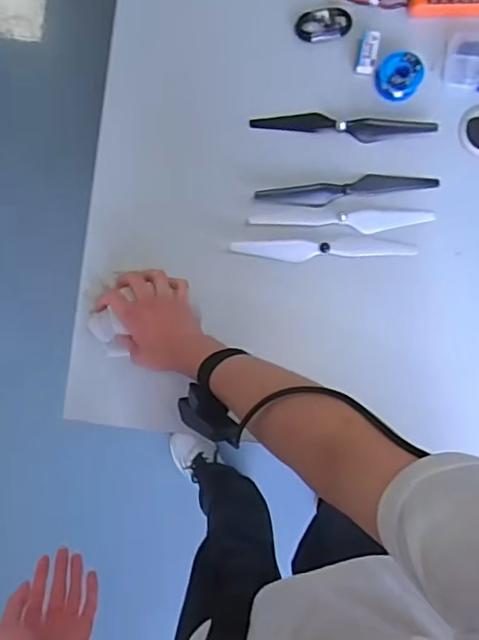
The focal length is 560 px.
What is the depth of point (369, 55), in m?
0.730
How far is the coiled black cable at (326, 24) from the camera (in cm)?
75.4
